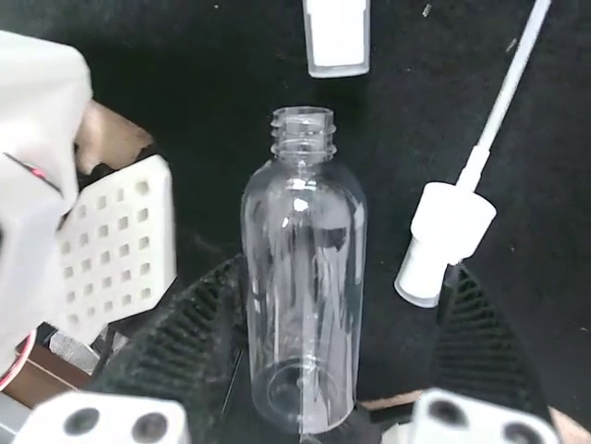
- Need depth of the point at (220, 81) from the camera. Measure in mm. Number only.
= 147
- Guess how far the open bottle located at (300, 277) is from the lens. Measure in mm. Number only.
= 115
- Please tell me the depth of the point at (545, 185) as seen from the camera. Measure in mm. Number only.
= 146
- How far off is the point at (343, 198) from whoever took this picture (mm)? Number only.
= 123
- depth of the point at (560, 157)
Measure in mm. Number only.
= 142
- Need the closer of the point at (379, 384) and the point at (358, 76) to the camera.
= point at (358, 76)
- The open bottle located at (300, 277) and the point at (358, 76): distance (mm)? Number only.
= 72
